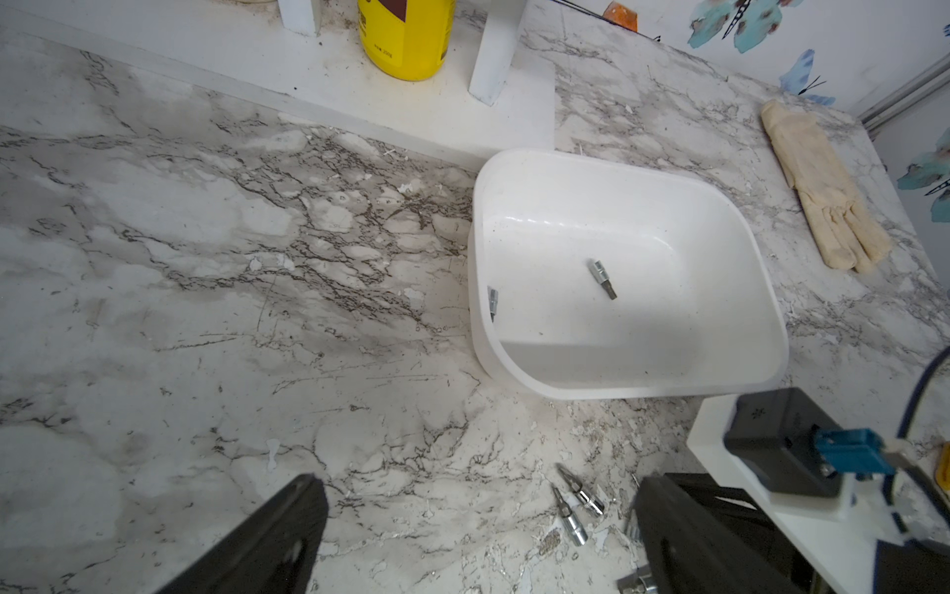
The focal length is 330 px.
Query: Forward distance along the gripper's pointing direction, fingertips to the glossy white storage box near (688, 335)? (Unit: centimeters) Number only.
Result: 19.7
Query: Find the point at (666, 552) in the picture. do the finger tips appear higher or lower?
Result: higher
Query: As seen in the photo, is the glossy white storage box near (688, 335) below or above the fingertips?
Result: above
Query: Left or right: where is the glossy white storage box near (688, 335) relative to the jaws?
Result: right
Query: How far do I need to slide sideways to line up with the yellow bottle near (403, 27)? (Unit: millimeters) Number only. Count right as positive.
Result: -55
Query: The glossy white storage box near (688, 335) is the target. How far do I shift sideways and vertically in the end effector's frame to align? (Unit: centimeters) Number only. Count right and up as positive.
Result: [19.1, -7.4]
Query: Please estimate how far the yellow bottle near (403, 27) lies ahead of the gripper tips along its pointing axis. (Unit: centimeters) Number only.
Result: 24.0
